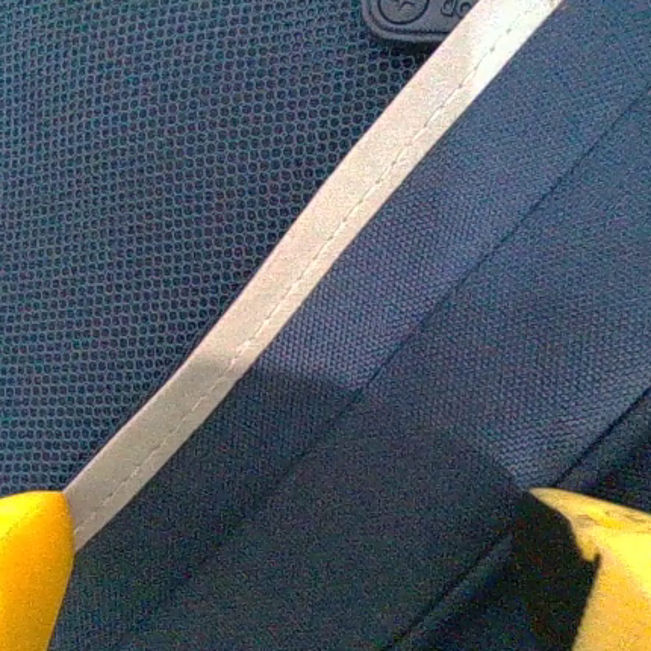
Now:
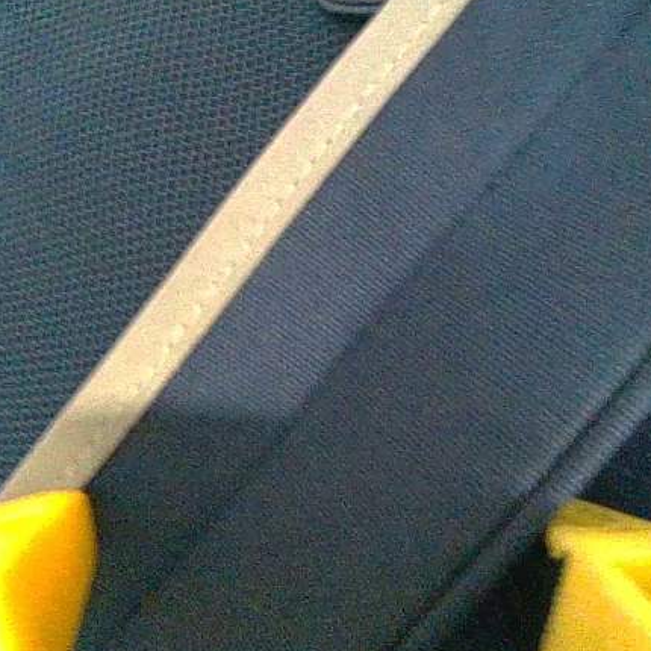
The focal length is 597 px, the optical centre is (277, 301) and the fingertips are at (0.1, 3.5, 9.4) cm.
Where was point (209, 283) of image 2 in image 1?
[277, 298]
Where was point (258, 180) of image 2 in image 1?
[325, 199]
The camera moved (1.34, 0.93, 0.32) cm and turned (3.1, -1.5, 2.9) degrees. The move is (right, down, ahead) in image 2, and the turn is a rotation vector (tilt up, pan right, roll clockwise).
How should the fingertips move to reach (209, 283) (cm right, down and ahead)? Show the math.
Match in image 1: (277, 298)
Lens distortion: small
Without the rotation = (277, 298) rotated by (-3.1, 1.5, -2.9) degrees = (293, 330)
Disparity in x = 293 - 209 = 84 px
Pixels from centre = 293 - 277 = 16 px
Depth = (focal length * move right - pixels from centre * move ahead) / disparity = (597 * 1.34 - 16 * 0.32) / 84 = (799.98 - 5.12) / 84 = 794.86 / 84 = 9.5 cm
Right of the camera = (x - centre x) * depth / focal length = (209 - 277) * 9.5 / 597 = -1.1 cm
Down from the camera = (y - centre y) * depth / focal length = (283 - 301) * 9.5 / 597 = -0.3 cm
Offset = (right, down, depth) - fingertips = (-1.1, -0.3, 9.5) - (0.1, 3.5, 9.4) = (-1.2, -3.8, 0.1) cm
Would closing now pinch that exact spot? no
